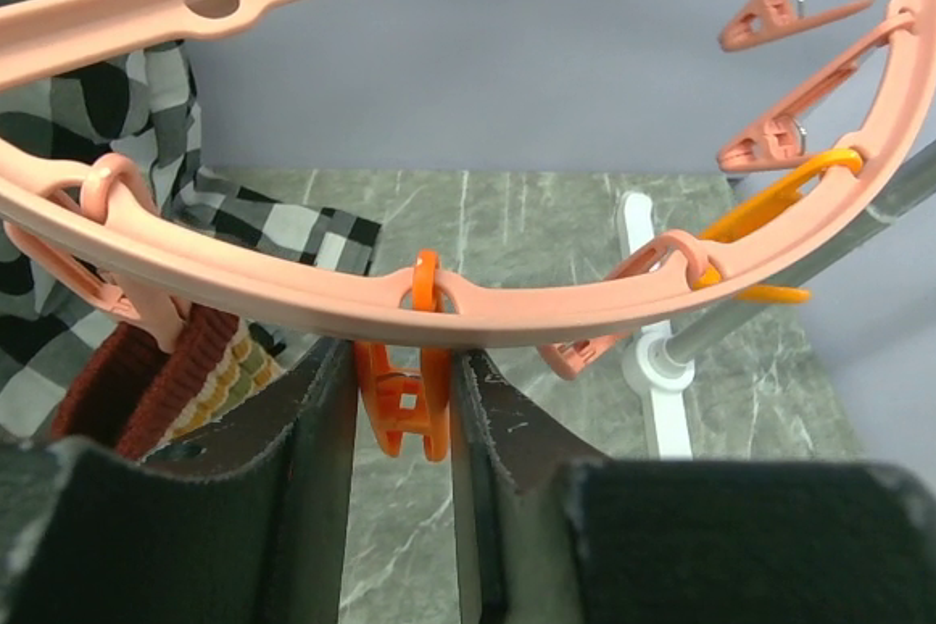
(1) Need the left-right offset of the orange clip at (387, 382) wrt the fingertips.
Solution: 0.4 cm left
(2) Where along the depth axis is the orange clip at (387, 382), counting from the camera?
Solution: 13.5 cm
